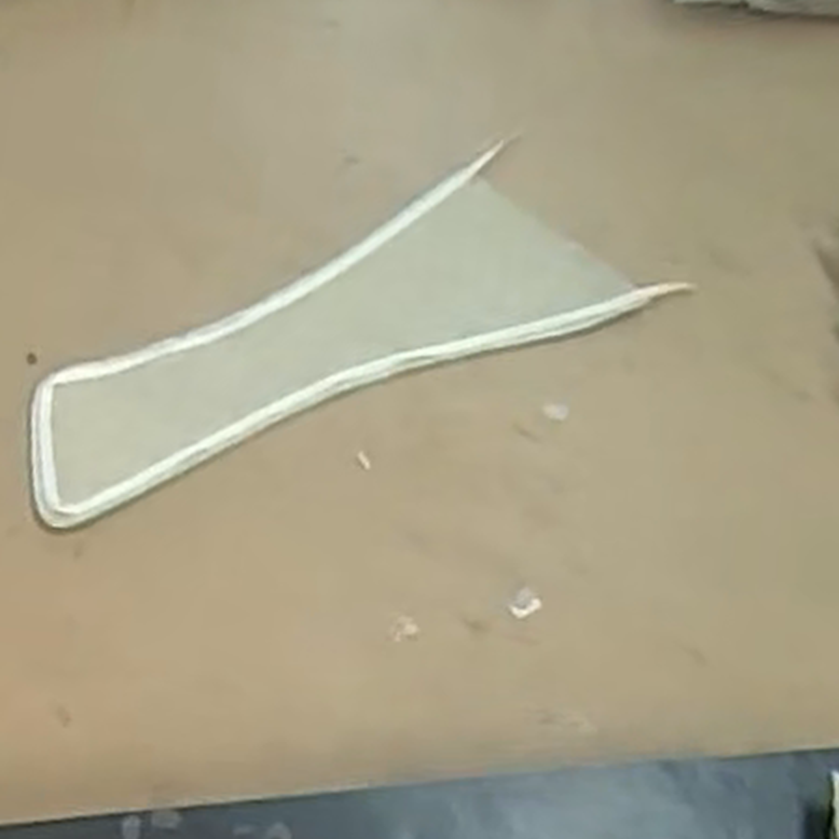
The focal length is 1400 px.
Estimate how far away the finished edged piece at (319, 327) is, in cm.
35.4
